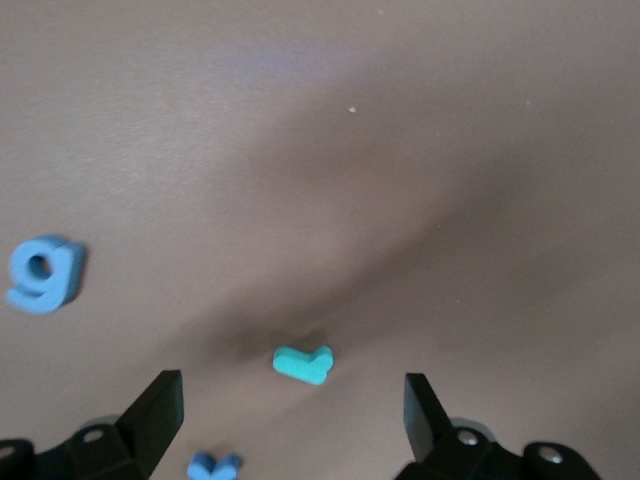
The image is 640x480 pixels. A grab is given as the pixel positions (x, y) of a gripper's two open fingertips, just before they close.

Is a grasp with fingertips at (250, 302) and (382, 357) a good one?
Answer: No

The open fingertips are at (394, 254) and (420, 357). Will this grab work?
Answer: No

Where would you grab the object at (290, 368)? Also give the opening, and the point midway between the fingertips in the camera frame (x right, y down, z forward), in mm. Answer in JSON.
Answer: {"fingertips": [[301, 325], [303, 396]], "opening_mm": 37, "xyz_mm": [-9, 57, 182]}

